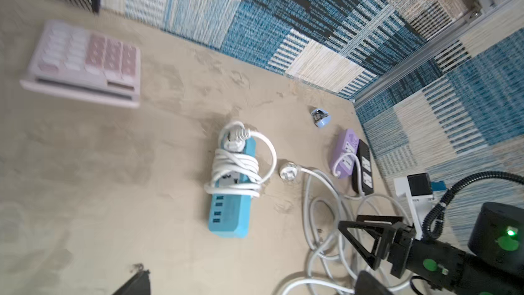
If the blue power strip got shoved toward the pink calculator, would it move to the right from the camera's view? no
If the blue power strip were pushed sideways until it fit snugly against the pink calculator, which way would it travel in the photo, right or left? left
